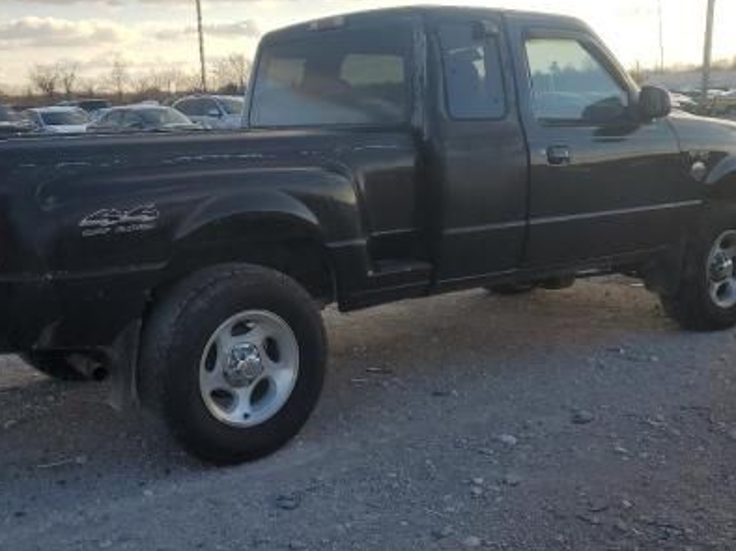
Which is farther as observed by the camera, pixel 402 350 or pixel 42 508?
pixel 402 350

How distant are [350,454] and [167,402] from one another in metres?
0.92

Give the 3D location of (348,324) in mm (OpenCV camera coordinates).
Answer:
(-143, 348, 6706)

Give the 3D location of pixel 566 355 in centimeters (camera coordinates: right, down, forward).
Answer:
(123, 50, 588)

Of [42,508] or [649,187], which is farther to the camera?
[649,187]

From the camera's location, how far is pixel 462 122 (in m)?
4.91

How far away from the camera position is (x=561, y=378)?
542cm

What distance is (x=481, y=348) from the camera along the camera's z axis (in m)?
6.07

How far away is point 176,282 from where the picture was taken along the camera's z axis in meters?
4.08

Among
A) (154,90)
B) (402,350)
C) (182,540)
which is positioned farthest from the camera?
(154,90)

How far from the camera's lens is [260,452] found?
422cm

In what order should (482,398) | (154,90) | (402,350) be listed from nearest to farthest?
(482,398), (402,350), (154,90)

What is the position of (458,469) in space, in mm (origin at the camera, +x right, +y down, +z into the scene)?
(396, 854, 4143)

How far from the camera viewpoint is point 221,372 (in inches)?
162

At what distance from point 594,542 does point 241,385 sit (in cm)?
163

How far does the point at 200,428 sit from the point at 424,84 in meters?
2.11

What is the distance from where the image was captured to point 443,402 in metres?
5.03

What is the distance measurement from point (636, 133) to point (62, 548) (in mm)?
4086

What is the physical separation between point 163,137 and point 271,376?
3.90ft

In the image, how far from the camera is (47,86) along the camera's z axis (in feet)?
240

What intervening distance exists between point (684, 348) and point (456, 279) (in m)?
1.85

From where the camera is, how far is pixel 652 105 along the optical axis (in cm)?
558

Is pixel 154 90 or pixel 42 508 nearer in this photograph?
pixel 42 508
